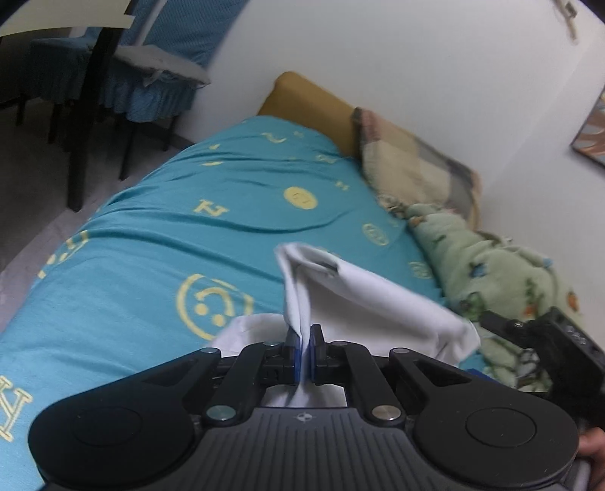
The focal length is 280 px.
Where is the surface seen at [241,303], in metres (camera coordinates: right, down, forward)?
(-0.064, 0.043, 0.274)

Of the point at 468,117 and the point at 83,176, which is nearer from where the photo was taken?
the point at 83,176

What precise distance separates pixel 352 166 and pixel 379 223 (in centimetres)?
37.6

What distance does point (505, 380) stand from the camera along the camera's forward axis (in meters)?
0.488

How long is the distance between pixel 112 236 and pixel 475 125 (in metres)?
1.413

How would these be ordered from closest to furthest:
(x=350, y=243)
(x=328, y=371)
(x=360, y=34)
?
(x=328, y=371) < (x=350, y=243) < (x=360, y=34)

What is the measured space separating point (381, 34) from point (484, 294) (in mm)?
1078

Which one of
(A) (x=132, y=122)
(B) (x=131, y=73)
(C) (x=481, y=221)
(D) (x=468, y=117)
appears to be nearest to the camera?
(B) (x=131, y=73)

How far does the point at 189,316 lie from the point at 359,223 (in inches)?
18.36

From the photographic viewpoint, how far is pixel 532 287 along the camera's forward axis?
0.480 meters

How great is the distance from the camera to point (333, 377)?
0.098m

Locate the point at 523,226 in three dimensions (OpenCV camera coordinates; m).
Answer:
(0.944, -0.147, 0.938)

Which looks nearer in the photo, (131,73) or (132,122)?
(131,73)

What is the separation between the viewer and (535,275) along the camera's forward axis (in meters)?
0.489

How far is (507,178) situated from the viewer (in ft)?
3.615

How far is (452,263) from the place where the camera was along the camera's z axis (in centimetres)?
63.2

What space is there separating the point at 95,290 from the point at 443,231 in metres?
0.780

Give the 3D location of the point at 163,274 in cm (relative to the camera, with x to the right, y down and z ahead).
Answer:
(-13.8, 1.3, 24.8)

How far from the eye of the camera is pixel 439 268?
67.3 cm

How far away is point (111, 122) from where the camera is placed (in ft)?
3.484

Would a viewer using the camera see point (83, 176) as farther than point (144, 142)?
No

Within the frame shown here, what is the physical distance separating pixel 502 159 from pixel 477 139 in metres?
0.194

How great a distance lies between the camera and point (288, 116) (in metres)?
0.981
